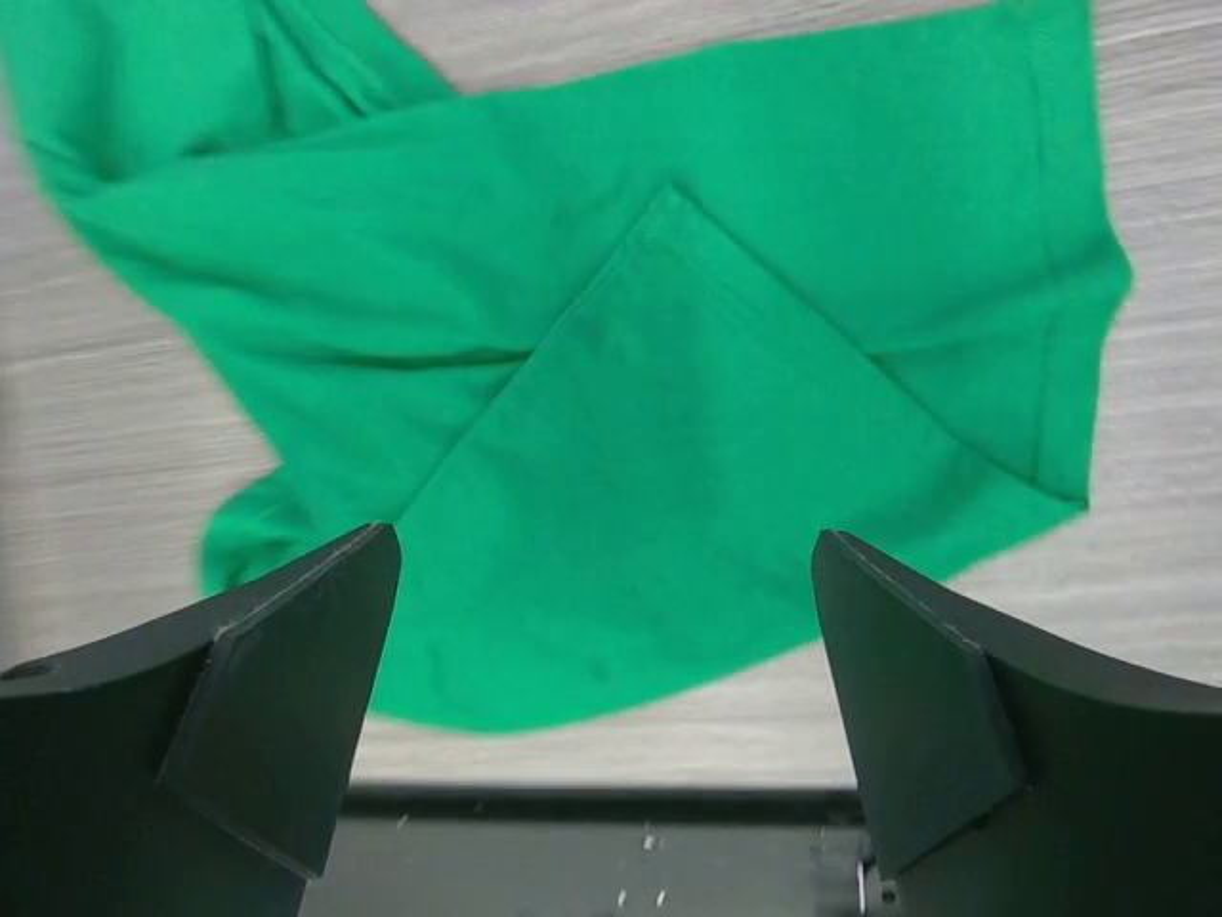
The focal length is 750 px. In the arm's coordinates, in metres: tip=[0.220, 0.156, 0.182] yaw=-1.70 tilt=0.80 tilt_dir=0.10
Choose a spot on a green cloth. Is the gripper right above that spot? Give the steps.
Green cloth: pixel (621, 333)
Spot straight below the gripper: (698, 460)
Error right in the picture ≈ -0.030 m
Error up in the picture ≈ 0.052 m
Picture right, in the arm's axes = (cos(yaw), sin(yaw)) = (cos(-1.70), sin(-1.70)) = (-0.129, -0.992)
Picture up, in the arm's axes = (-sin(yaw), cos(yaw)) = (0.992, -0.129)
Move = error right × picture right + error up × picture up = -0.030 × (-0.129, -0.992) + 0.052 × (0.992, -0.129) = (0.055, 0.023) m
New position = tip + move = (0.220, 0.156) + (0.055, 0.023) = (0.275, 0.179) m
Length of the move = √(0.055² + 0.023²) = 0.060 m
Lined up (within 0.02 m)? 0.060 ≥ 0.02, so no
